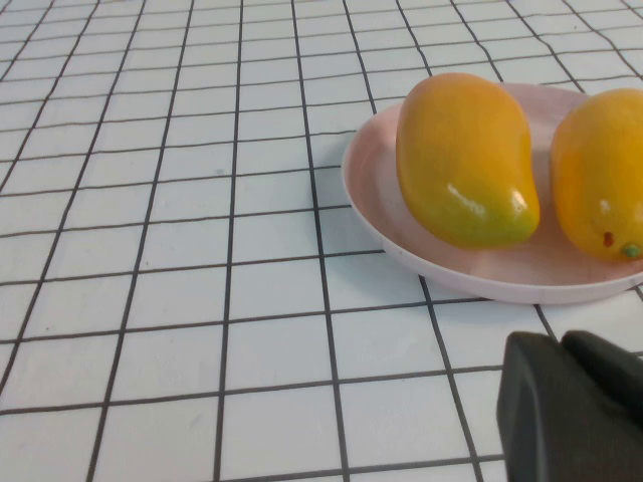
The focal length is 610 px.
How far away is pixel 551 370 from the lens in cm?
9.3

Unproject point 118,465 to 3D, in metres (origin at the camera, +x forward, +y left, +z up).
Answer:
(0.238, 0.077, -0.082)

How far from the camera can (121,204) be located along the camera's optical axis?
1.187 ft

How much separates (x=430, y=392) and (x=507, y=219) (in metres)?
0.08

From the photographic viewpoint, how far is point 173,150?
0.40m

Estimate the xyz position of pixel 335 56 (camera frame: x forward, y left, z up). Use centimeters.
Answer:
(49.3, -1.4, 15.9)

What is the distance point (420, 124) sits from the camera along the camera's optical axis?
30.7 centimetres

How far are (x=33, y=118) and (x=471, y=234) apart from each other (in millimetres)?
332

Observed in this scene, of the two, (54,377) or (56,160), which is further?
(56,160)

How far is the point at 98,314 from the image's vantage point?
0.974ft

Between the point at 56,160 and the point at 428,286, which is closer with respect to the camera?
the point at 428,286

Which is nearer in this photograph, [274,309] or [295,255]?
[274,309]

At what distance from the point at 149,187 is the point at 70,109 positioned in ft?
0.42

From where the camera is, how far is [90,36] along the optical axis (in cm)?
54.7

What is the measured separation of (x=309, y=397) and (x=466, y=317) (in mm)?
83

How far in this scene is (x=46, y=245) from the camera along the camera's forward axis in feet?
1.11

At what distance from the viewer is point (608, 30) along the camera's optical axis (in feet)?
1.64

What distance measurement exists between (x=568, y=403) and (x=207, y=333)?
0.718ft

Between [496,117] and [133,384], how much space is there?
0.689 ft

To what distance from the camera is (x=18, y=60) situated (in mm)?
517

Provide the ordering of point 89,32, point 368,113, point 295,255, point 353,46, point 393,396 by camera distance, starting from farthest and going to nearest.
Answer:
point 89,32
point 353,46
point 368,113
point 295,255
point 393,396

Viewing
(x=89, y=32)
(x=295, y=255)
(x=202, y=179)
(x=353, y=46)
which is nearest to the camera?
(x=295, y=255)

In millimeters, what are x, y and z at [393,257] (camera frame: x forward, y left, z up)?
(301, -37, -2)
